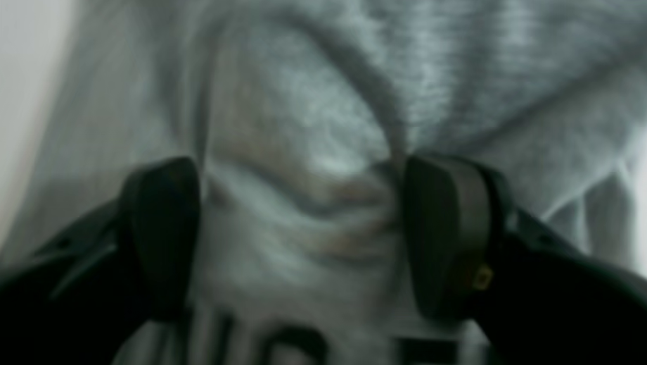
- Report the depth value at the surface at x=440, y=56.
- The range from the camera to the surface at x=440, y=56 is 4.3 inches.
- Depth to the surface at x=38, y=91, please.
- From the viewpoint of this photo, the surface at x=38, y=91 is 5.9 inches away.
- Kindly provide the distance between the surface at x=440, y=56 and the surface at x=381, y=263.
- Going straight from the surface at x=440, y=56 to the surface at x=381, y=263 covers 2.3 inches.
